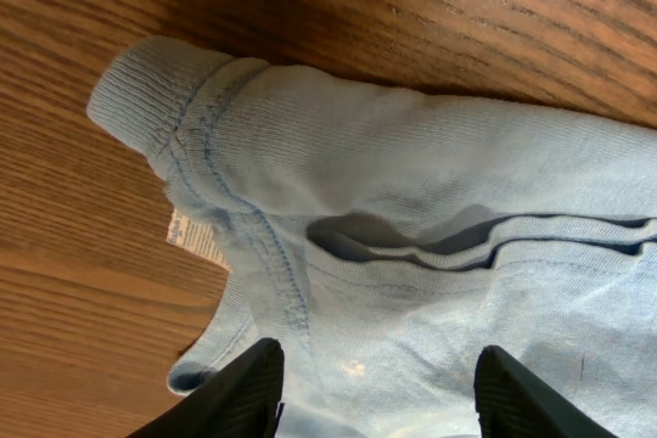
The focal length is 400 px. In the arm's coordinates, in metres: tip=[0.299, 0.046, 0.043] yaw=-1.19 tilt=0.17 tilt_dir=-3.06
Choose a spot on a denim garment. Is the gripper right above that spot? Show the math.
Denim garment: at (444, 225)
Spot straight below the gripper: (386, 241)
Gap right in the picture ≈ 0.018 m
Gap up in the picture ≈ 0.008 m
Picture right, in the arm's axes = (cos(yaw), sin(yaw)) = (cos(-1.19), sin(-1.19)) = (0.372, -0.928)
Picture up, in the arm's axes = (-sin(yaw), cos(yaw)) = (0.928, 0.372)
Move = gap right × picture right + gap up × picture up = 0.018 × (0.372, -0.928) + 0.008 × (0.928, 0.372) = (0.014, -0.014) m
Target = tip + move = (0.299, 0.046) + (0.014, -0.014) = (0.313, 0.032) m
Distance to move = √(0.014² + (-0.014)²) = 0.01980 m
Lined up (within 0.02 m)? 0.01980 < 0.02, so yes
